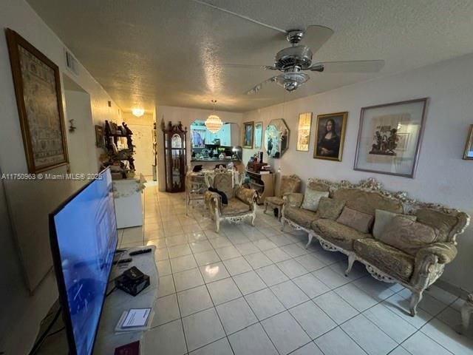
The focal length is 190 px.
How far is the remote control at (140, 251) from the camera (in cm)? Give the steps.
Opposite edges: (128, 254), (152, 249)
Physical size across the view ~ 19.7 cm
Apparent size = sqrt((152 - 128)**2 + (254 - 249)**2) = 25 px
Depth = focal length * physical size / apparent size = 190 * 19.7 / 25 = 149.7 cm
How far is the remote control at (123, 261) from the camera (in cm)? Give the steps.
Opposite edges: (113, 263), (132, 259)
Physical size across the view ~ 14.5 cm
Apparent size = sqrt((132 - 113)**2 + (263 - 259)**2) = 19 px
Depth = focal length * physical size / apparent size = 190 * 14.5 / 19 = 145.0 cm
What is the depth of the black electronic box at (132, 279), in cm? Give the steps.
Opposite edges: (116, 288), (139, 269)
Physical size across the view ~ 18.3 cm
Apparent size = sqrt((139 - 116)**2 + (288 - 269)**2) = 30 px
Depth = focal length * physical size / apparent size = 190 * 18.3 / 30 = 115.9 cm
